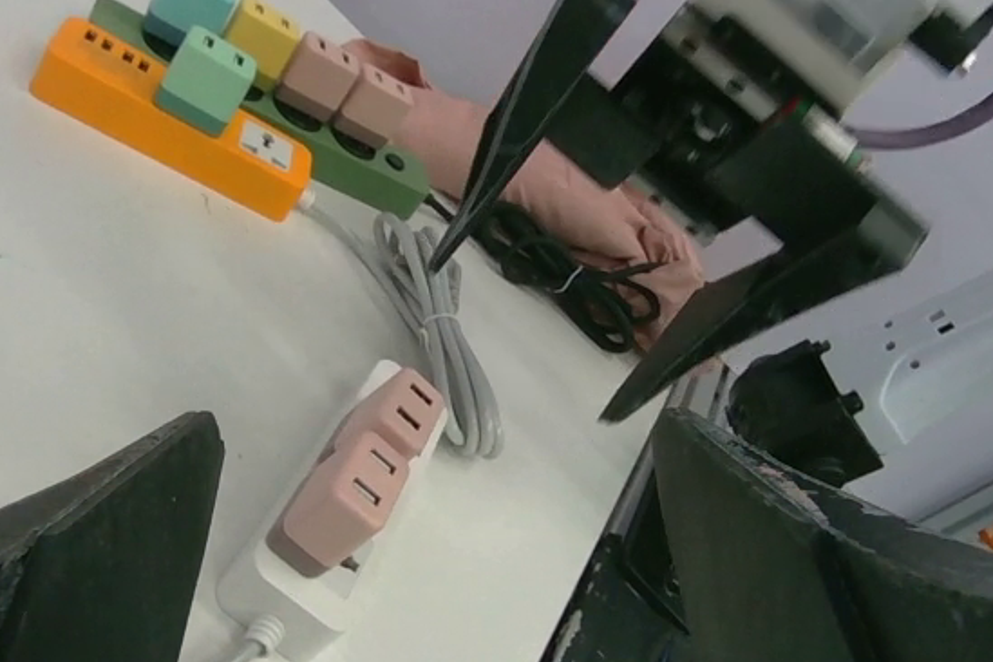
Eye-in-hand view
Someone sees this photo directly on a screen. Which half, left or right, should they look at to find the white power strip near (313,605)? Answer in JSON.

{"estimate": "left"}

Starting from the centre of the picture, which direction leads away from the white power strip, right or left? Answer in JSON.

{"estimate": "right"}

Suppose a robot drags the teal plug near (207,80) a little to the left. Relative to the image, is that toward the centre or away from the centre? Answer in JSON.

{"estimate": "away from the centre"}

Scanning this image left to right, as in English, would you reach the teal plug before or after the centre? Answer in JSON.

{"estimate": "before"}

